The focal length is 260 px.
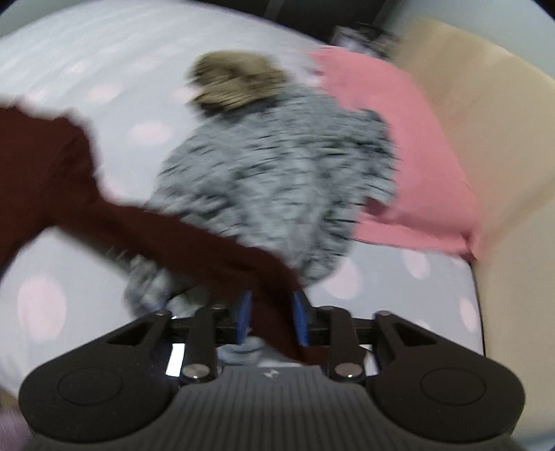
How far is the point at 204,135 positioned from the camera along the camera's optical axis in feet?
1.190

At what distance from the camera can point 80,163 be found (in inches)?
10.40

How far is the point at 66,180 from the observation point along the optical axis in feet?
0.803

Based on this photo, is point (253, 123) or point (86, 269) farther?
point (253, 123)

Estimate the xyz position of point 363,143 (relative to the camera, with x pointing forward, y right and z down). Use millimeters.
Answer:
(424, 158, -164)

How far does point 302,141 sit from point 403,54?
1292 millimetres

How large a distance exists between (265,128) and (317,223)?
0.201 m

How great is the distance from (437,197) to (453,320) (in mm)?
240

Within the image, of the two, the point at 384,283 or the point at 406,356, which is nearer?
the point at 406,356

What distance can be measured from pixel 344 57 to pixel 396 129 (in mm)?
386

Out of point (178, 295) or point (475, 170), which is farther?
point (475, 170)

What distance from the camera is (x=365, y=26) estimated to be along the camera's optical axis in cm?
134.7

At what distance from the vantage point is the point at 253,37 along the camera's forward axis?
0.823m

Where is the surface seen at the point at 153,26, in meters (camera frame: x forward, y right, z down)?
(0.635, -0.435, -0.755)

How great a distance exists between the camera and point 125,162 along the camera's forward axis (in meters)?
0.312

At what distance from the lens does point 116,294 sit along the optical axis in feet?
0.743

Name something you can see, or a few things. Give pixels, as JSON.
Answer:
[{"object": "beige headboard", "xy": [485, 104]}]

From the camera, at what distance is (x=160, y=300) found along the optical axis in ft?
0.685
